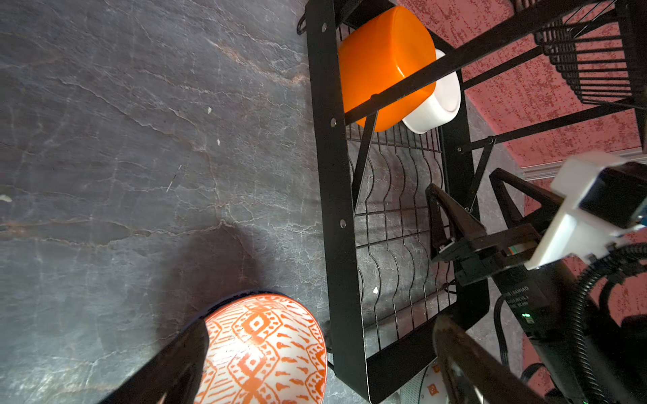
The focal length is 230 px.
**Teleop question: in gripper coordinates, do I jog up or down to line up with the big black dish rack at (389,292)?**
Down

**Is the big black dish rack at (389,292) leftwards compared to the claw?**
No

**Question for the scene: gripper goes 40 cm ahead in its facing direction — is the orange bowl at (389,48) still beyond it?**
No

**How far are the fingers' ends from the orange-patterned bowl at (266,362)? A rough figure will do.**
14 cm

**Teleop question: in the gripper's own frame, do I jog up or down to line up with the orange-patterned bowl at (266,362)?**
Down

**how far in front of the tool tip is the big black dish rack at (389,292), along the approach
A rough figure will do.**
18 cm

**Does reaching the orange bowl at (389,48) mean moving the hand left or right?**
Right

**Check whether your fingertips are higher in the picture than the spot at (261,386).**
Yes

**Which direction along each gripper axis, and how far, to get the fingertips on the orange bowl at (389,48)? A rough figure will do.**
Right: 7 cm, up: 11 cm and forward: 20 cm

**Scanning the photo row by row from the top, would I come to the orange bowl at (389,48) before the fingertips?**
Yes

